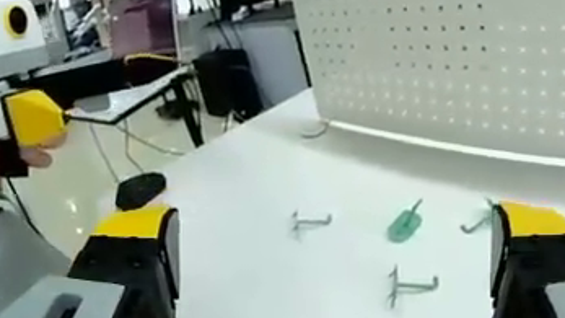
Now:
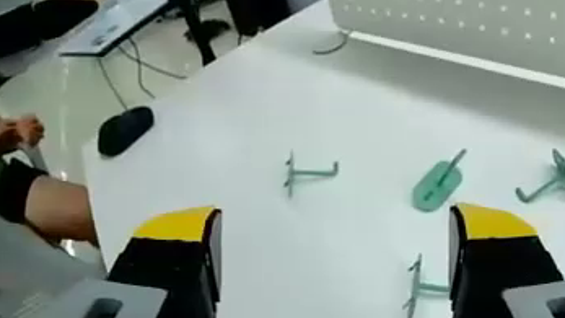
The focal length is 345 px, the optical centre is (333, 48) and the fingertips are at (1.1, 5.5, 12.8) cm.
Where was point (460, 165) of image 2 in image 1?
[419, 211]
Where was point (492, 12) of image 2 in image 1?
[456, 107]
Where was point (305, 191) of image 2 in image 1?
[307, 234]
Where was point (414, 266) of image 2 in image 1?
[392, 273]
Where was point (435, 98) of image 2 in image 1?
[402, 170]
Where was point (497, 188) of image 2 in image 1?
[447, 224]
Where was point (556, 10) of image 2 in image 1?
[507, 105]
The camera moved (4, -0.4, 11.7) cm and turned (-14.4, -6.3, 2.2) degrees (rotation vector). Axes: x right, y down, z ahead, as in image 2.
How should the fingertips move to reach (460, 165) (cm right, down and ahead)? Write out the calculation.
Match in image 1: (419, 211)
Lens distortion: too large to triangulate
Depth ≈ 25.2 cm
Right of the camera ≈ 10.2 cm
Down from the camera ≈ 9.3 cm
From the fingertips = (right, down, depth) - fingertips = (10.2, 9.3, 25.2) - (1.1, 5.5, 12.8) = (9.1, 3.8, 12.4) cm
Between the fingers? no
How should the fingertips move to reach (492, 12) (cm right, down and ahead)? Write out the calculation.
Match in image 1: (456, 107)
Lens distortion: too large to triangulate
Depth ≈ 31.6 cm
Right of the camera ≈ 15.8 cm
Down from the camera ≈ -3.7 cm
From the fingertips = (right, down, depth) - fingertips = (15.8, -3.7, 31.6) - (1.1, 5.5, 12.8) = (14.7, -9.2, 18.8) cm
Between the fingers? no
